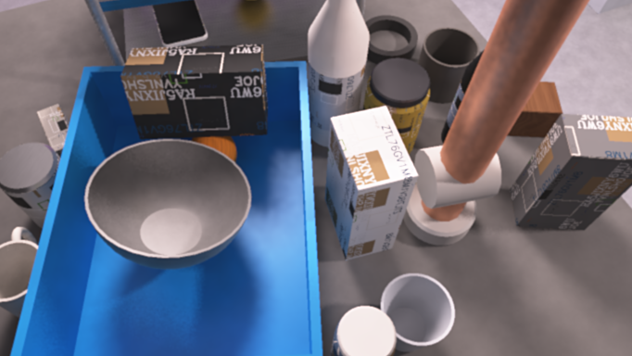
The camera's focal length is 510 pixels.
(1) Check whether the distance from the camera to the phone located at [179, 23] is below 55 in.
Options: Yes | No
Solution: Yes
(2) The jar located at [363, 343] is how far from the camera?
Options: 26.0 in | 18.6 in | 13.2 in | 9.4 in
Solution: 18.6 in
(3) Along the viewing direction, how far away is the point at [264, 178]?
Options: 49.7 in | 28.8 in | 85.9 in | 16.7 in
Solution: 28.8 in
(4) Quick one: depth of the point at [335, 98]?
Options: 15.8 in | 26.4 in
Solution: 26.4 in
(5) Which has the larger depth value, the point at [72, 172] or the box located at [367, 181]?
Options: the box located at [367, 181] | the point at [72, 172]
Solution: the point at [72, 172]
